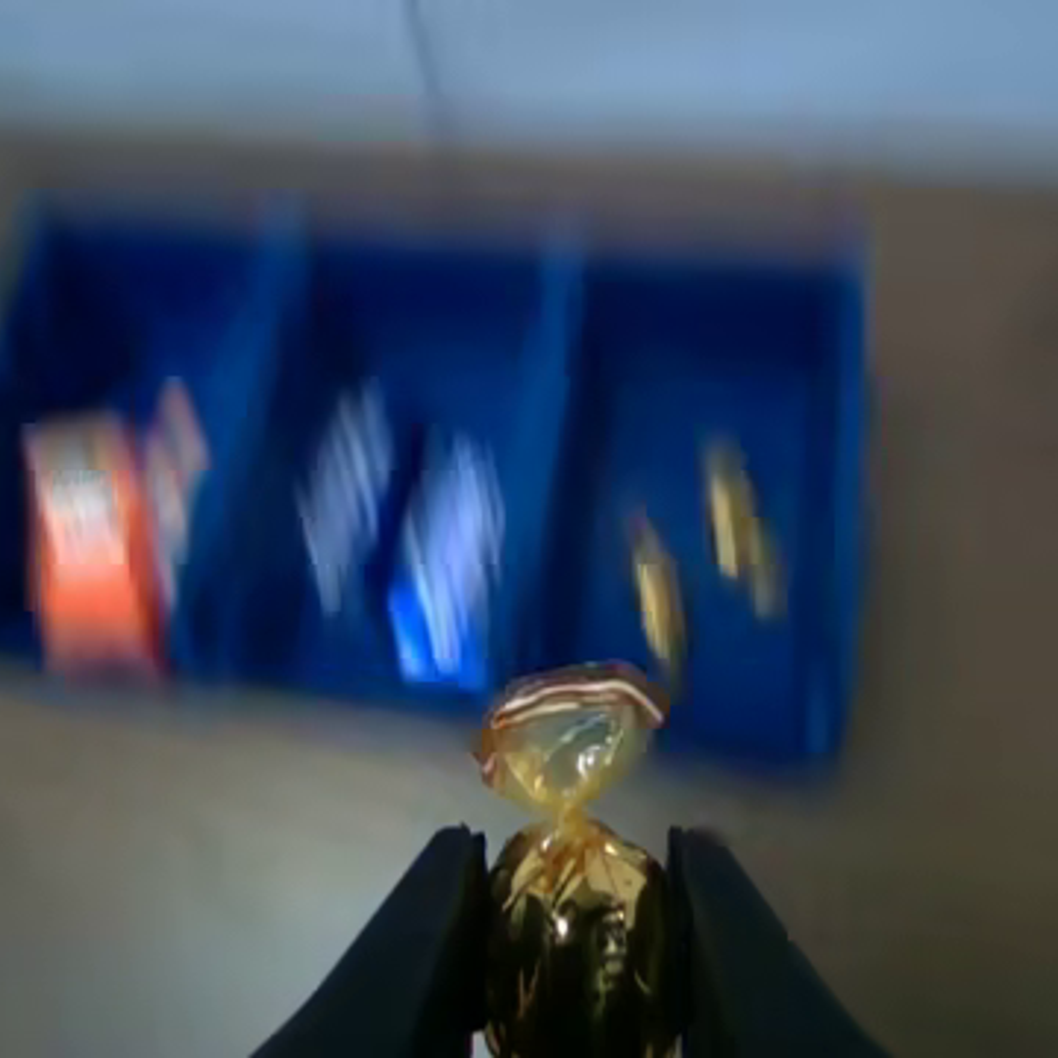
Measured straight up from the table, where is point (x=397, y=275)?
57 millimeters
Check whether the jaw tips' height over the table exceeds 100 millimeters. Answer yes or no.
yes
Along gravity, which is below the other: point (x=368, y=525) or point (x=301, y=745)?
point (x=301, y=745)
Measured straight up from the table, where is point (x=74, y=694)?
0 millimeters
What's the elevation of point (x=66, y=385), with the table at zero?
44 millimeters
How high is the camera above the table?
342 millimeters
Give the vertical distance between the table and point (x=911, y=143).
16 millimeters
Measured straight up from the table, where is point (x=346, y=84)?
23 millimeters
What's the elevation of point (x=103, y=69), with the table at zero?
19 millimeters
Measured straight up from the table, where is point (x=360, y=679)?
26 millimeters
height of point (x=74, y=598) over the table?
42 millimeters
